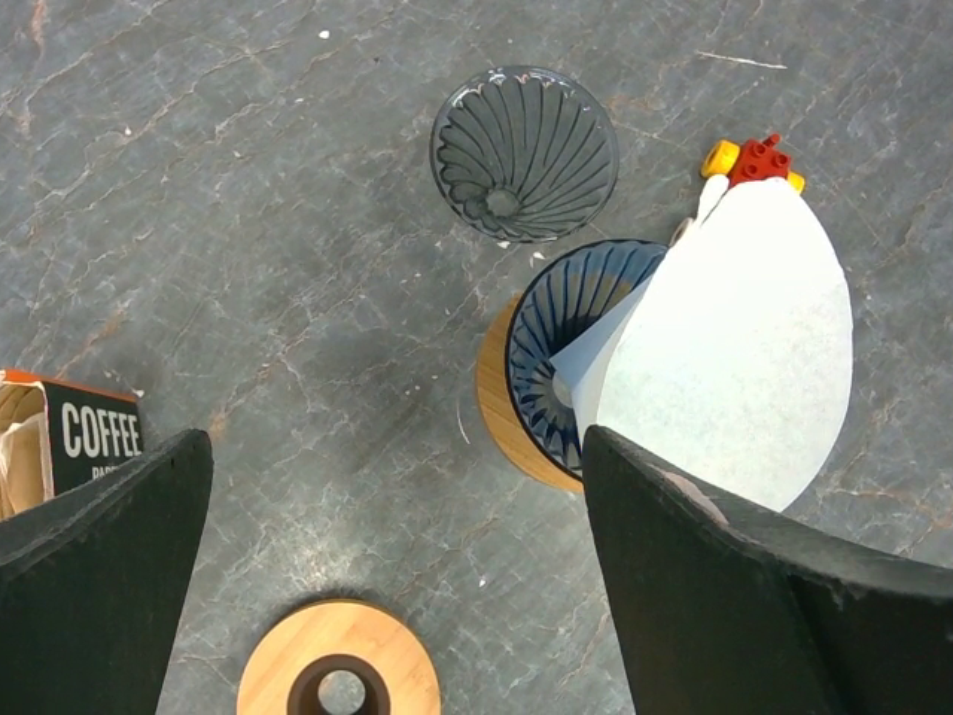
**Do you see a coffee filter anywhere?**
yes

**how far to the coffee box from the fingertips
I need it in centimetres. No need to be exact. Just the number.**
23

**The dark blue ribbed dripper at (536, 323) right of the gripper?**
yes

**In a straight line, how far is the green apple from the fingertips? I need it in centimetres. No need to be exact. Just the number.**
no green apple visible

